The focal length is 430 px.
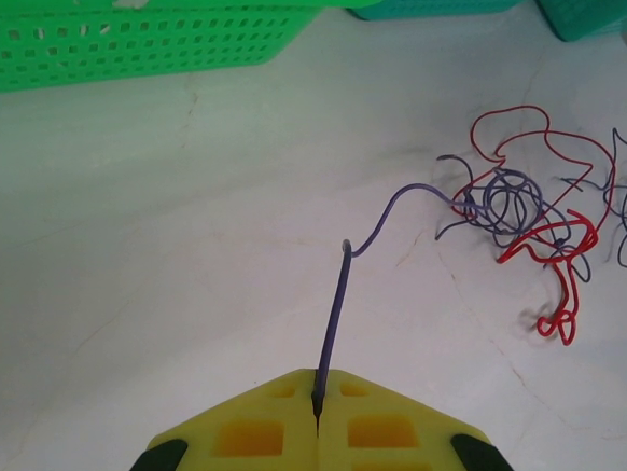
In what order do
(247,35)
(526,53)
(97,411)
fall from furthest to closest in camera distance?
(526,53) → (247,35) → (97,411)

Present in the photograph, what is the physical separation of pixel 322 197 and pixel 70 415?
0.158m

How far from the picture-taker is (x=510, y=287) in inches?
11.45

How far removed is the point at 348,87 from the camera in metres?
0.280

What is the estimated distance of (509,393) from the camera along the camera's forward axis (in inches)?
10.29

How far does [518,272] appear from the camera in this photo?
0.982 ft

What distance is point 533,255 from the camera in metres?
0.309

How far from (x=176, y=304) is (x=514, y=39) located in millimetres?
389

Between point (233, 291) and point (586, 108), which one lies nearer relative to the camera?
point (233, 291)

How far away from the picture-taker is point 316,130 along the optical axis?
257mm

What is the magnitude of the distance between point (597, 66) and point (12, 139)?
53.7 centimetres

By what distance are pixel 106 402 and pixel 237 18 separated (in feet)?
0.546

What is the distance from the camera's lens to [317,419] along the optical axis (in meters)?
0.070

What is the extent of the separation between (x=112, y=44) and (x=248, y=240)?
0.341ft

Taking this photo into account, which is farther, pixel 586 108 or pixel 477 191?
pixel 586 108

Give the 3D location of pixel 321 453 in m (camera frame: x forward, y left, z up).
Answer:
(0.061, -0.001, -0.031)

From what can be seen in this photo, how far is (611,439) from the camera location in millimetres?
289

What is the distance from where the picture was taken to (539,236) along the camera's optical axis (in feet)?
1.048

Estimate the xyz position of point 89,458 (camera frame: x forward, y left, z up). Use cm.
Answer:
(16.0, 8.5, -8.5)

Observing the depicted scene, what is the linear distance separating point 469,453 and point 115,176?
0.615 ft

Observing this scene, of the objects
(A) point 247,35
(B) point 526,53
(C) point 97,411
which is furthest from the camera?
(B) point 526,53

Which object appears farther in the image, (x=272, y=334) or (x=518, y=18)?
(x=518, y=18)

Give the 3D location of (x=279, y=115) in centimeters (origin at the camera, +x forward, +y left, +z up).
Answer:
(24.9, 2.0, 7.0)
